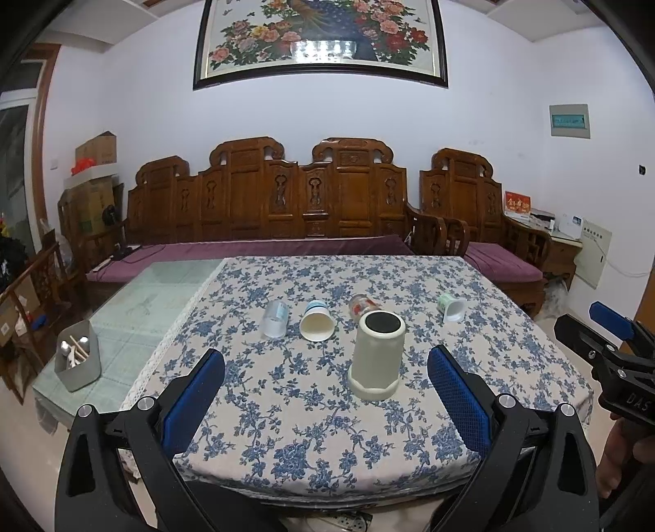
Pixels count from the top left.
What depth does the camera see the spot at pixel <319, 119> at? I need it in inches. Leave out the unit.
55.3

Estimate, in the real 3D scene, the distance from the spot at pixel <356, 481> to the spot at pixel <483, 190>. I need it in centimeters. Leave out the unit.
189.3

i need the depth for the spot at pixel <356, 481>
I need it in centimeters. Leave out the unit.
25.1

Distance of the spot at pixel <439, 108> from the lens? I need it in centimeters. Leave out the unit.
133.9

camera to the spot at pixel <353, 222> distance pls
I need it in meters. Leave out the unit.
1.567

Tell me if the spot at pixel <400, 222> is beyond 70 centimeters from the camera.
yes

